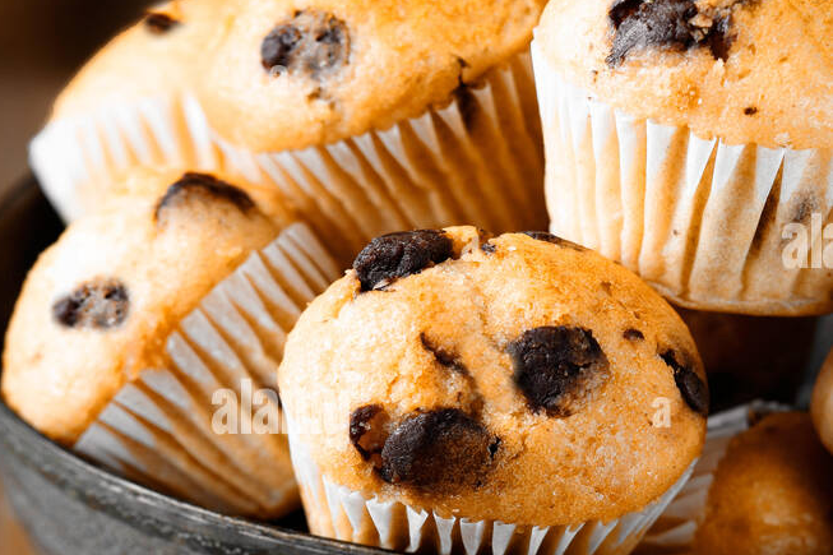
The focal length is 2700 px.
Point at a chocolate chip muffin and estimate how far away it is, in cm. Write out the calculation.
Location: (490, 401)
Opposite edges: (281, 380), (702, 415)
Apparent size = sqrt((702 - 281)^2 + (415 - 380)^2) = 422 px
Actual size ≈ 5.2 cm
Depth = focal length * actual size / apparent size = 2700 * 5.2 / 422 = 33.3 cm
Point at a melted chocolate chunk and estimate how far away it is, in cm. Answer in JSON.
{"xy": [681, 0], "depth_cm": 33.8}
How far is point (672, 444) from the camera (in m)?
0.331
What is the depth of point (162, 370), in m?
0.363
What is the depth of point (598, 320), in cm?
33.0
